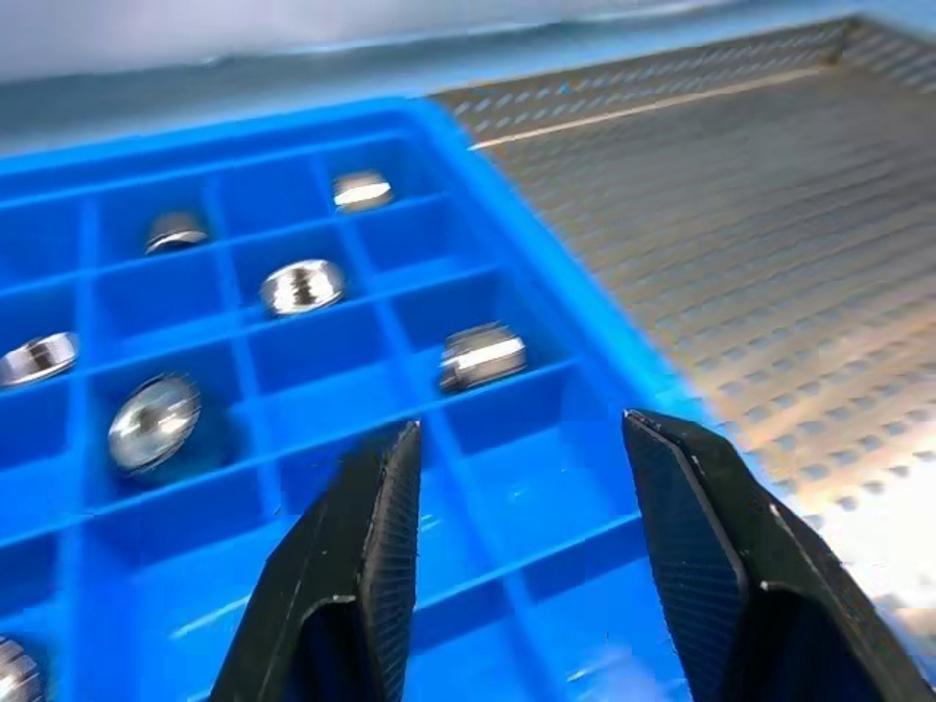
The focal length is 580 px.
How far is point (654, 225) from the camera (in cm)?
32.7
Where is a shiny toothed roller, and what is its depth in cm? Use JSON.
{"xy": [483, 354], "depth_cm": 20.3}
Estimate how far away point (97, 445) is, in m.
0.172
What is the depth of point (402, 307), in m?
0.218
